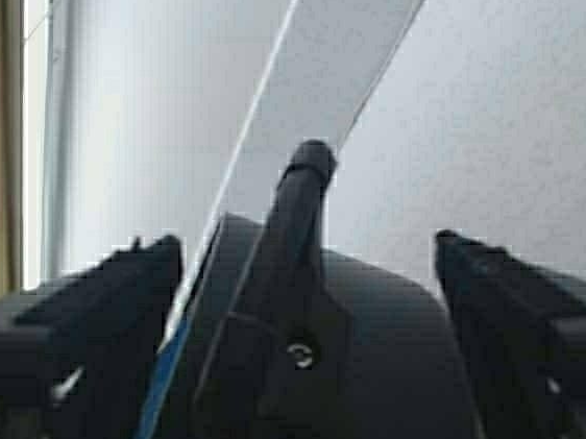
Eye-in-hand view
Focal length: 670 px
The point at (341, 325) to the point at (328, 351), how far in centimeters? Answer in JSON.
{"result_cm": 0.9}
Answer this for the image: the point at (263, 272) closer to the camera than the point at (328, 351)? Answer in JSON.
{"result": true}
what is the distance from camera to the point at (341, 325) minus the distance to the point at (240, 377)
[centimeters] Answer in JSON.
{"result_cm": 5.3}
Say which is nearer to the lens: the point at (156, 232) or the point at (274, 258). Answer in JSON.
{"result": "point at (274, 258)"}
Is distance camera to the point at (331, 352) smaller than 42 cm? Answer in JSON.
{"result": true}
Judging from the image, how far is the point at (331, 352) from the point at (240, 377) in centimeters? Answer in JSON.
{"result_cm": 5.3}
